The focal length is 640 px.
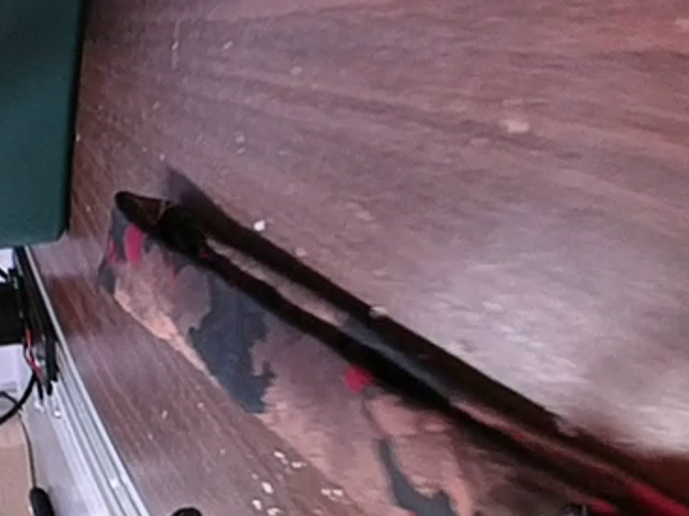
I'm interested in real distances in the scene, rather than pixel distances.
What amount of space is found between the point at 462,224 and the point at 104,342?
0.29m

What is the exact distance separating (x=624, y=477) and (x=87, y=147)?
0.33 metres

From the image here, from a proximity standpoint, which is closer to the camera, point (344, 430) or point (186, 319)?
point (344, 430)

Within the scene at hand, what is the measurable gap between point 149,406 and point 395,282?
7.83 inches

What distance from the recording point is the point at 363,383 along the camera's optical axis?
0.418 ft

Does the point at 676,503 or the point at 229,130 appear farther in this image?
the point at 229,130

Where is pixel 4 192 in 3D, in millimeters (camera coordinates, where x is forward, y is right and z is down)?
(355, -210, -37)

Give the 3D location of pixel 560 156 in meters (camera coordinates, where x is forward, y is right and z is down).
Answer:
(0.096, 0.034, -0.016)

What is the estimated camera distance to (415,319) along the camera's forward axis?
0.13m

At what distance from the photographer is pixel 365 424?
0.13 m

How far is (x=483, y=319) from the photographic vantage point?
11.4cm

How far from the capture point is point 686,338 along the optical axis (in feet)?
0.27

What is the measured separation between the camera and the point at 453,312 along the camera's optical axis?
12.1 centimetres

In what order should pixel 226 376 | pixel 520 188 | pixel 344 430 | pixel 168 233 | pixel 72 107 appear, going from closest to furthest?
pixel 520 188, pixel 344 430, pixel 226 376, pixel 168 233, pixel 72 107

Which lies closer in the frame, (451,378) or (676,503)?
(676,503)

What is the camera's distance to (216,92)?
7.69 inches

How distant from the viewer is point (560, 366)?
0.10 m

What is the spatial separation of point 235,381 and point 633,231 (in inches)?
4.33

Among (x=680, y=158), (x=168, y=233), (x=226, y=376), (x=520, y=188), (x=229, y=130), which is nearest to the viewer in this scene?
(x=680, y=158)

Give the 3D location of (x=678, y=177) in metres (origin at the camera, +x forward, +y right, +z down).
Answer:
(0.080, 0.047, -0.011)

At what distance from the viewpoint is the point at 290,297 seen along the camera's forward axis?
6.31 inches

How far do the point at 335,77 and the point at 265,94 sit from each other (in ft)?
0.11

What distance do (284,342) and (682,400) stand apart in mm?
91
